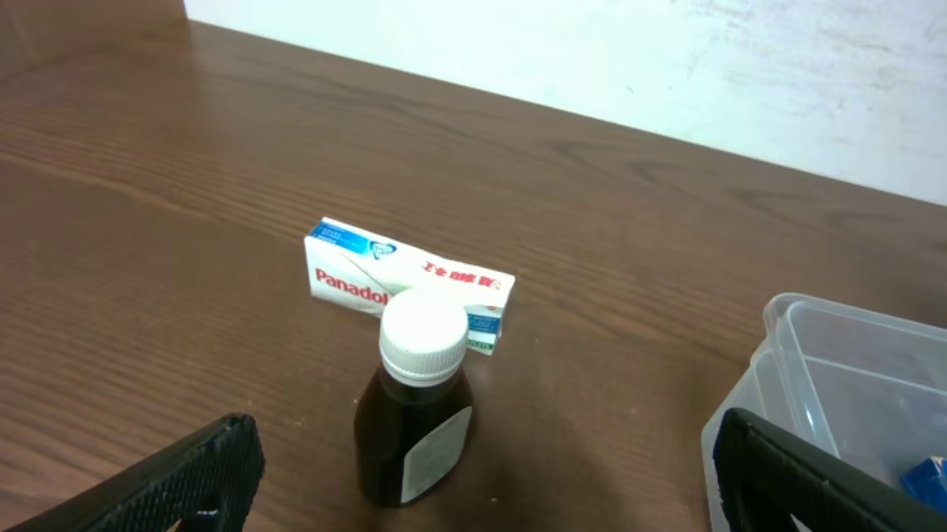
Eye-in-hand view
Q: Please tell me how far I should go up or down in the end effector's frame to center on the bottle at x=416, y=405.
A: You'd move 4.7 cm down.
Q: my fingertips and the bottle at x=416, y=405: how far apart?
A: It measures 8.0 cm.
